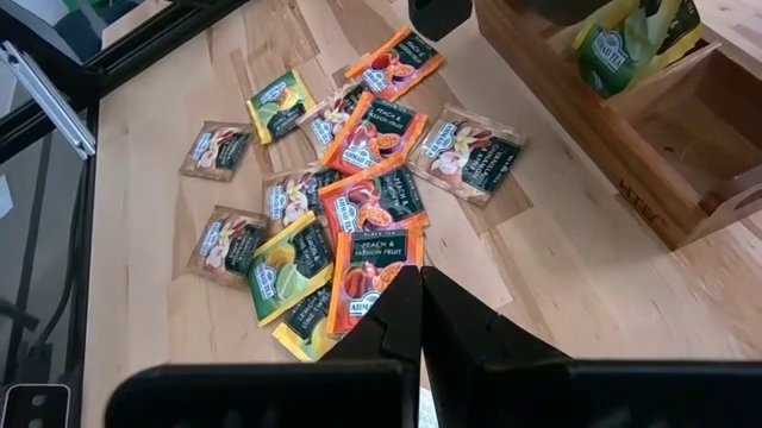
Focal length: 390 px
Query: If the brand logo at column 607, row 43 slid sideways at a constant speed, which way, left or right, would get it out of the photo later?
Result: left
Query: To shift a zoomed-in viewing window from the red-orange packet at column 406, row 60 over to the brand logo, would the window move right or left?
Result: right
Query: If the camera swivels sideways, in which direction, right or left, is the wooden box at column 670, row 136 lost before it is ever centred?
Result: left
Query: Suppose both were swapped for identical balls at the same spots. Which ball would appear tinier, the brand logo or the red-orange packet at column 406, row 60?
Result: the red-orange packet
Query: Of right or left, which half of the picture lacks the part of the wooden box at column 670, row 136?
Result: left
Query: If fog creeps into the image from the bottom edge, which of the brand logo or the lime-green packet at column 292, row 266 is swallowed first?
Result: the lime-green packet
